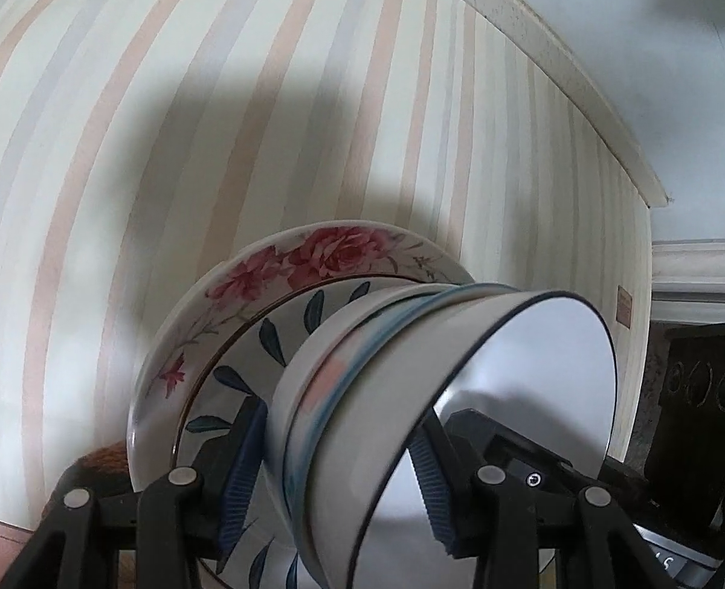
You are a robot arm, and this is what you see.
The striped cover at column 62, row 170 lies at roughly 12 centimeters from the camera.
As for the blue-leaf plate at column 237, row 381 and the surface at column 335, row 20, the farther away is the surface at column 335, row 20.
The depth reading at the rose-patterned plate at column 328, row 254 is 15 centimeters.
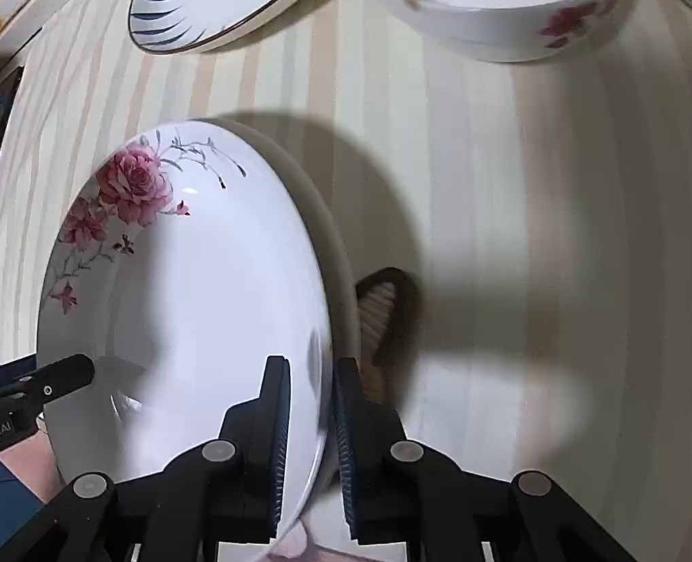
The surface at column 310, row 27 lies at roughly 19 centimeters from the camera.
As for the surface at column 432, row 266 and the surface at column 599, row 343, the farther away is the surface at column 432, row 266.
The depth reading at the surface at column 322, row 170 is 18 centimeters.
